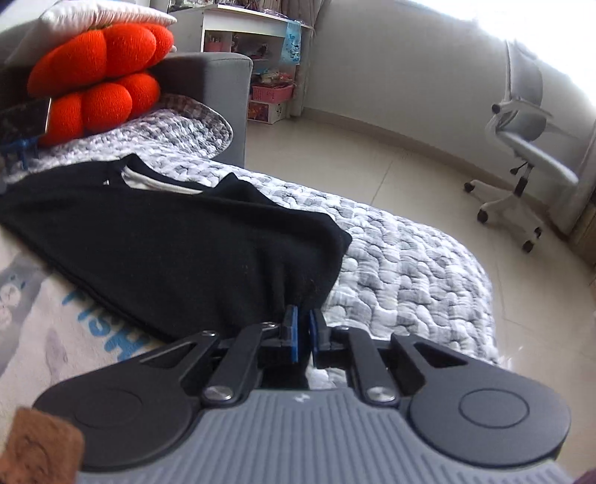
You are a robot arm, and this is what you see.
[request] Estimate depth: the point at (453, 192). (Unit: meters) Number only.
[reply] 1.421
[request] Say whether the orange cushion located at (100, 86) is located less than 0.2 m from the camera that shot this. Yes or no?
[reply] no
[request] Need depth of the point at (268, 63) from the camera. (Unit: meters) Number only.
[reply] 1.625
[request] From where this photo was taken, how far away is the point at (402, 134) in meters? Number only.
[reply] 1.807
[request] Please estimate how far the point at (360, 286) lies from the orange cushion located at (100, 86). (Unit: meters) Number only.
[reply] 0.627
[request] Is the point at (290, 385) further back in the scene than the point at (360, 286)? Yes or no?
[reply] no
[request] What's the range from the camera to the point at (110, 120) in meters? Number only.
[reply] 0.419
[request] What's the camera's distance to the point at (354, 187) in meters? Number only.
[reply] 1.261
